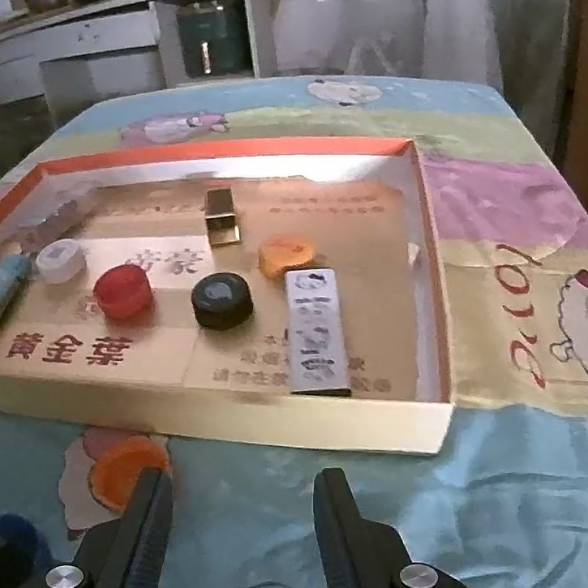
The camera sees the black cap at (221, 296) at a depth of 242 millimeters.
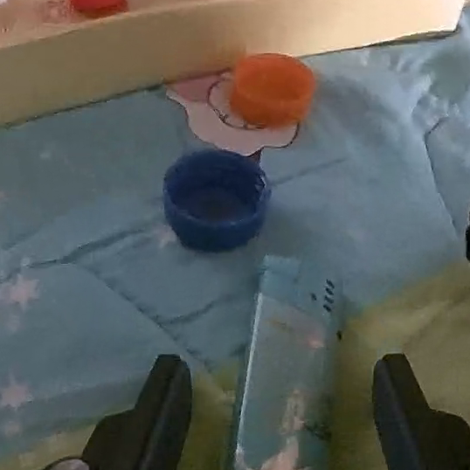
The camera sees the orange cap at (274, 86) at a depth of 189 millimeters.
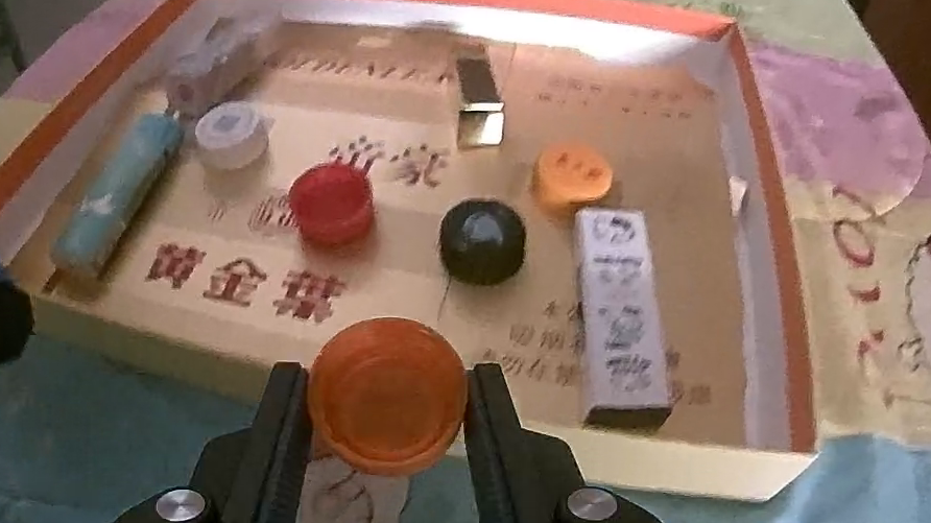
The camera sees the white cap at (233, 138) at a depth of 255 millimeters.
